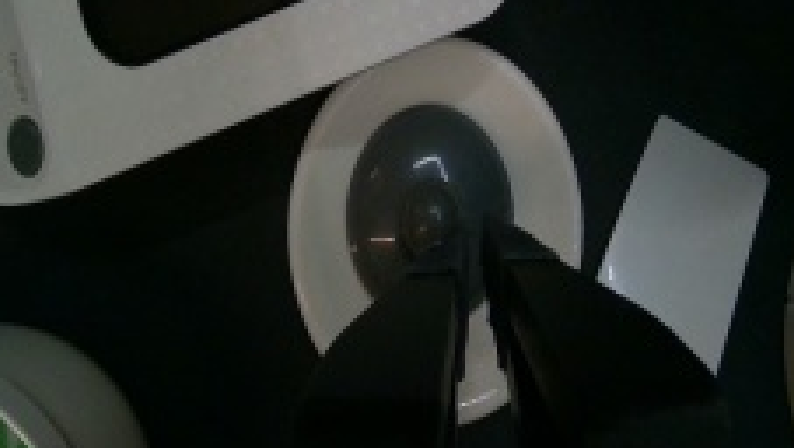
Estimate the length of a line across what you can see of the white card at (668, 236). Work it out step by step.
True span ≈ 4.8 cm
Opposite edges: (617, 218), (742, 263)
Apparent span = √((742 - 617)² + (263 - 218)²) = 133 px
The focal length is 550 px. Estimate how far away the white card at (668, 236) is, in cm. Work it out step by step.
Distance = focal length × true span / apparent span = 550 × 4.8 / 133 = 19.8 cm
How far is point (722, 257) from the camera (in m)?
0.195
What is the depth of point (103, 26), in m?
0.158
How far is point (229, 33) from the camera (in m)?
0.158
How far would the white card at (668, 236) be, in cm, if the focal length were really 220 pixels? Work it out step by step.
Distance = focal length × true span / apparent span = 220 × 4.8 / 133 = 7.9 cm
